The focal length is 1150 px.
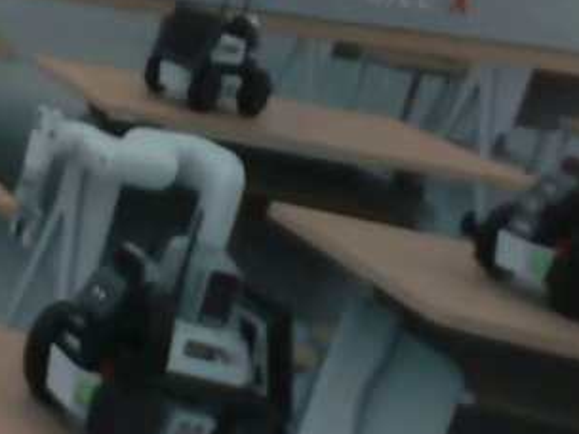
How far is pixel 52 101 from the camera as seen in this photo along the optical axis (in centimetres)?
22.3

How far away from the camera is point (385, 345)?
0.178m

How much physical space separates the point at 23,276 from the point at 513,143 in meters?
0.099

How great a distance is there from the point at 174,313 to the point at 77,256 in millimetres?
27

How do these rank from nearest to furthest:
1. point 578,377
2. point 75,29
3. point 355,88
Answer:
1. point 578,377
2. point 355,88
3. point 75,29

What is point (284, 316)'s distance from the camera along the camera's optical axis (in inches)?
7.40

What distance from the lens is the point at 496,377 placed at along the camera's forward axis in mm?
168

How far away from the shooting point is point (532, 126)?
172mm

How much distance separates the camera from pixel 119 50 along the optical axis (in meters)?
0.216

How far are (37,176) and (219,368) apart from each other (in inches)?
2.30

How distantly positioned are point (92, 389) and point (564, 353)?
0.084 meters

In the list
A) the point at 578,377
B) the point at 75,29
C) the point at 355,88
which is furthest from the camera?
the point at 75,29

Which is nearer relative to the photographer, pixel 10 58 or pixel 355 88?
pixel 355 88

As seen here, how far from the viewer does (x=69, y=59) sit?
22.2 centimetres

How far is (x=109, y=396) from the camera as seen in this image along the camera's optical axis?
0.200 m

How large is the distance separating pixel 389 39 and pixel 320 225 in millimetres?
31

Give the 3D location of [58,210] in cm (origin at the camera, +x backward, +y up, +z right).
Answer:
(-21.8, 0.1, -4.4)

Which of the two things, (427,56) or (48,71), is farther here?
(48,71)

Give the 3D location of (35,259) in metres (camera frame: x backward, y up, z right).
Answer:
(-0.219, -0.008, -0.049)

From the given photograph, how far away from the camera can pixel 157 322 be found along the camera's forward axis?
0.198 m

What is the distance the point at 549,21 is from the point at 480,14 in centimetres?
1.1

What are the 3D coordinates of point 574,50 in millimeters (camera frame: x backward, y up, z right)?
(-171, 24, 41)
